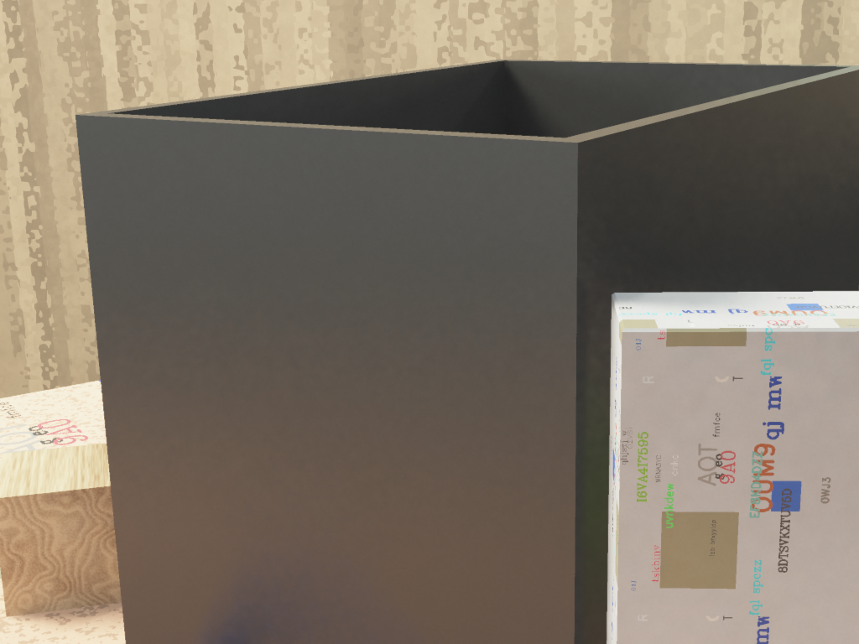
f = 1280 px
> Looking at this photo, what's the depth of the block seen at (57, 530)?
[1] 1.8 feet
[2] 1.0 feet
[1] 1.8 feet
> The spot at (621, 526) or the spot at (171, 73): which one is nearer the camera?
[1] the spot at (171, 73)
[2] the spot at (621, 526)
[2] the spot at (621, 526)
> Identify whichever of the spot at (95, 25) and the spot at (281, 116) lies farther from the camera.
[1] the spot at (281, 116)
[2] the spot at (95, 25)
[2] the spot at (95, 25)
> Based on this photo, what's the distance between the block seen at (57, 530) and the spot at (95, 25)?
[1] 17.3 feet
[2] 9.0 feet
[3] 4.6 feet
[2] 9.0 feet
